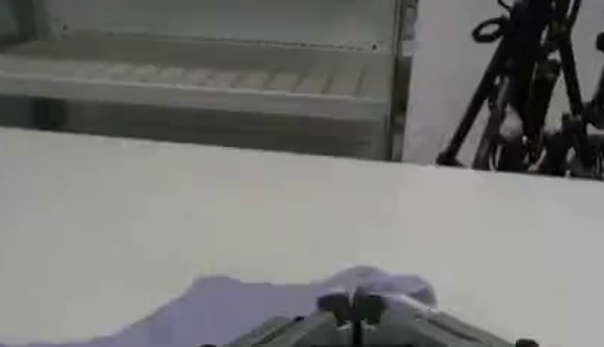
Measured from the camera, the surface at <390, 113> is 838 mm away.
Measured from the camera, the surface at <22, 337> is 270 mm away.
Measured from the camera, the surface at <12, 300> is 299 mm away.
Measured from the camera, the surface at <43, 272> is 322 mm away.
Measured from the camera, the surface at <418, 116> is 1216 mm away.
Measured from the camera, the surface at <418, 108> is 1205 mm away.
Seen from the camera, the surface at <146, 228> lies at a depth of 368 mm.
